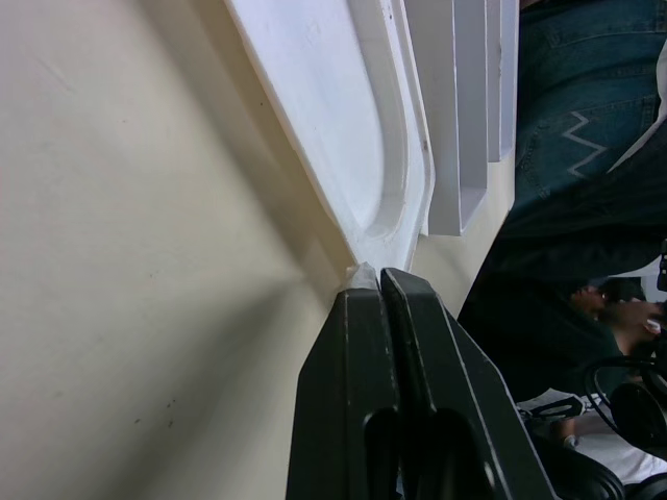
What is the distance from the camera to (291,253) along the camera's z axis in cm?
10.1

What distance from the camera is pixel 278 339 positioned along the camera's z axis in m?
0.10

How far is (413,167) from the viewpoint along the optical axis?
0.15 m

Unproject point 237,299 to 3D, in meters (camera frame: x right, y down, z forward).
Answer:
(-0.021, 0.010, 0.088)

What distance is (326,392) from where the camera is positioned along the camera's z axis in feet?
0.20

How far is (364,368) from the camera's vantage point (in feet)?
0.20

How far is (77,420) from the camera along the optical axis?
65 millimetres

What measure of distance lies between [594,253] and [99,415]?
37.57 inches

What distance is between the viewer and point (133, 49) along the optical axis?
0.07 metres

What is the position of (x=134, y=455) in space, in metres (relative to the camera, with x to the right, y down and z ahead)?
(-0.035, 0.036, 0.072)

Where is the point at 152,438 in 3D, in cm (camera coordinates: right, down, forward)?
(-3.3, 3.4, 7.5)

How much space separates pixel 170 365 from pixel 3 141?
0.148ft

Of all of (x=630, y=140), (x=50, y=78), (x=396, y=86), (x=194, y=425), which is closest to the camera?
(x=50, y=78)

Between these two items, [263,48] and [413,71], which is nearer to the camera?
[263,48]

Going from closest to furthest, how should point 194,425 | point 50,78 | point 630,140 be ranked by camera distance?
1. point 50,78
2. point 194,425
3. point 630,140

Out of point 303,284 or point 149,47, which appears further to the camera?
point 303,284

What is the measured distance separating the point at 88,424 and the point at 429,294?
63mm

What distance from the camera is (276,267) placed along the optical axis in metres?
0.10

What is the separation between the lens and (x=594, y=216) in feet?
2.59

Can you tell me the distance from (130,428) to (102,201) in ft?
0.13

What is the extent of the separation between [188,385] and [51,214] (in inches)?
1.58

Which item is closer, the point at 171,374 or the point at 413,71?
the point at 171,374
